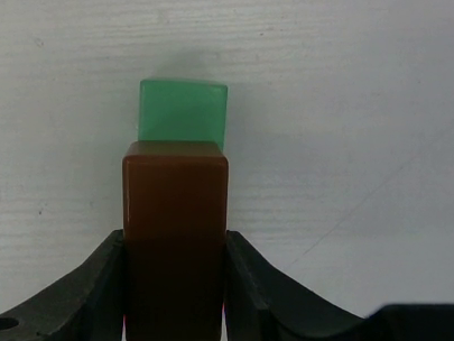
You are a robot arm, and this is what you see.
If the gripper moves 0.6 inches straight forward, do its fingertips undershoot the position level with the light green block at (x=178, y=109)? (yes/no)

Yes.

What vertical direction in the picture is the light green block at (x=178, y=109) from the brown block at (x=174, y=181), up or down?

up

